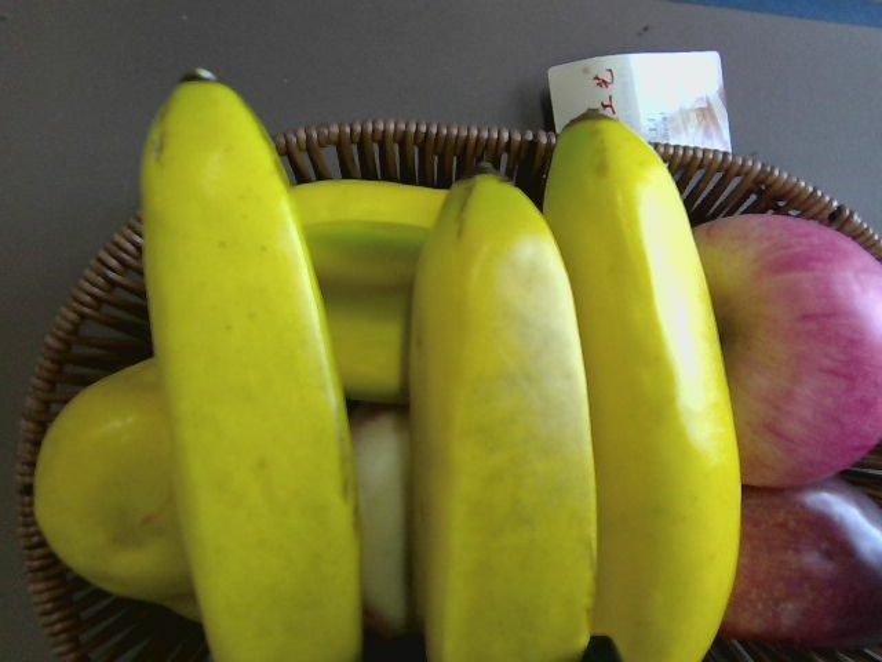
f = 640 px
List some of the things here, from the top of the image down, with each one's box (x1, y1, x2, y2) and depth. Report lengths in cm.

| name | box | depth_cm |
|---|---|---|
| white paper tag | [548, 51, 732, 152] | 24.2 |
| yellow banana | [142, 77, 362, 662] | 13.0 |
| yellow banana | [543, 112, 740, 662] | 14.8 |
| brown wicker basket | [17, 120, 882, 662] | 20.0 |
| yellow banana | [409, 172, 595, 662] | 12.1 |
| yellow banana | [291, 179, 445, 233] | 18.1 |
| pink apple | [695, 215, 882, 487] | 16.9 |
| yellow banana | [306, 221, 429, 403] | 16.2 |

